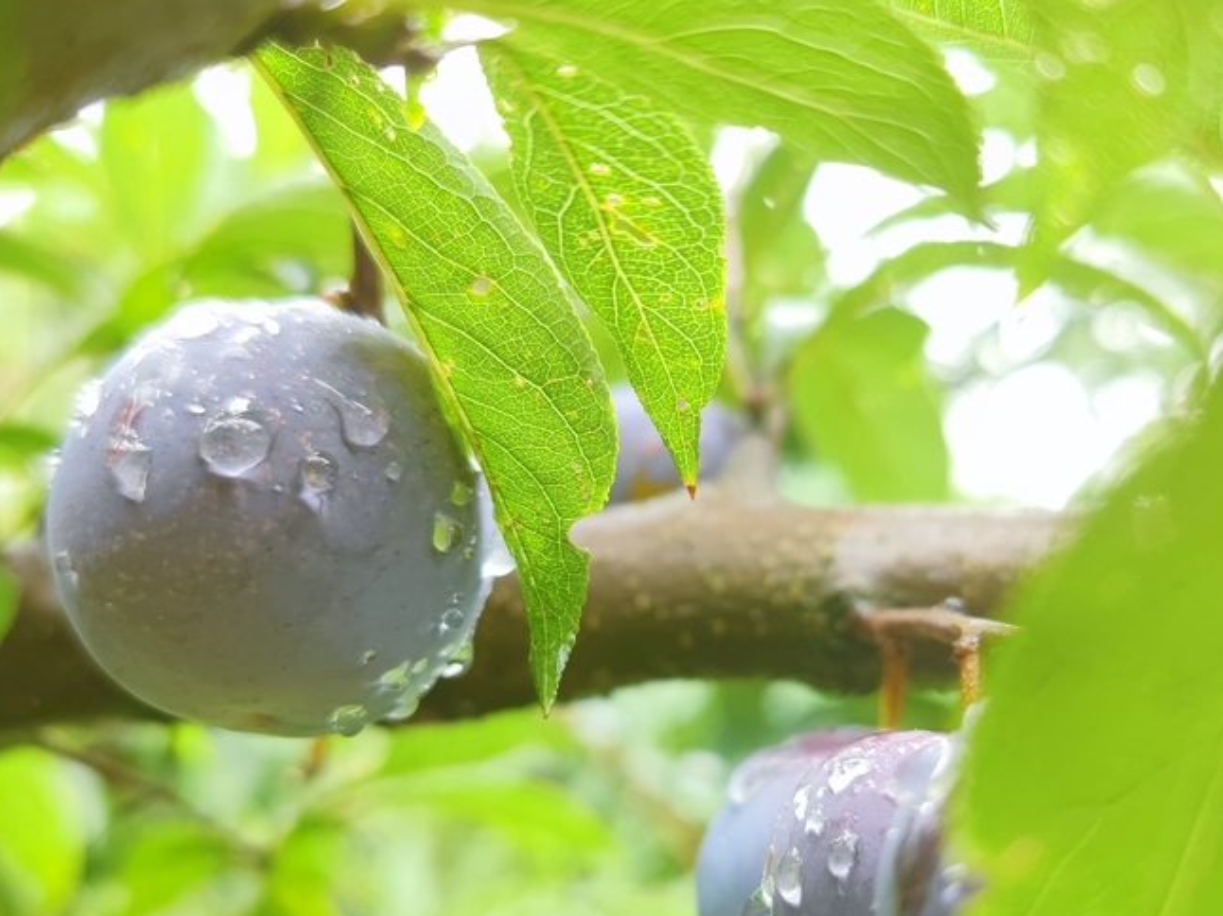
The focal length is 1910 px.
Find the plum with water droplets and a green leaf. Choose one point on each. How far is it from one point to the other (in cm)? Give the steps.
Plum with water droplets: pixel (269, 521), depth ≈ 18.7 cm
Green leaf: pixel (472, 322), depth ≈ 18.3 cm
Difference in the image plane ≈ 2.8 cm
Depth difference = 18.7 - 18.3 = 0.4 cm
Distance = √(difference in the image plane² + depth difference²) = √(2.8² + 0.4²) = 2.8 cm
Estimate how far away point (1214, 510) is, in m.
0.111
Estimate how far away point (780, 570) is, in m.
0.249
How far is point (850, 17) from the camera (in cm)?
17.0
